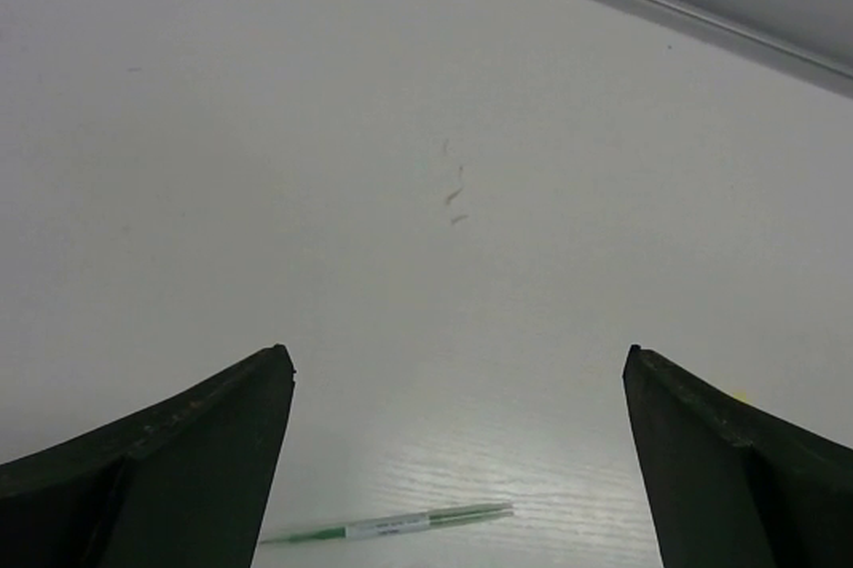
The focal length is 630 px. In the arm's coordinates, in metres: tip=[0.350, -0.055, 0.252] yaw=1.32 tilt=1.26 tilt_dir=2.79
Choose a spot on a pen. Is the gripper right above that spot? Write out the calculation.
Pen: pixel (391, 525)
Going straight down, the gripper lands at: (349, 463)
Gap right in the image ≈ 0.026 m
Gap up in the image ≈ -0.034 m
Image right, in the arm's axes = (cos(yaw), sin(yaw)) = (cos(1.32), sin(1.32)) = (0.248, 0.969)
Image up, in the arm's axes = (-sin(yaw), cos(yaw)) = (-0.969, 0.248)
Move = gap right × image right + gap up × image up = 0.026 × (0.248, 0.969) + (-0.034) × (-0.969, 0.248) = (0.039, 0.017) m
New position = tip + move = (0.350, -0.055) + (0.039, 0.017) = (0.389, -0.038) m
Distance to move = √(0.039² + 0.017²) = 0.043 m
Lined up (within 0.02 m)? 0.043 ≥ 0.02, so no
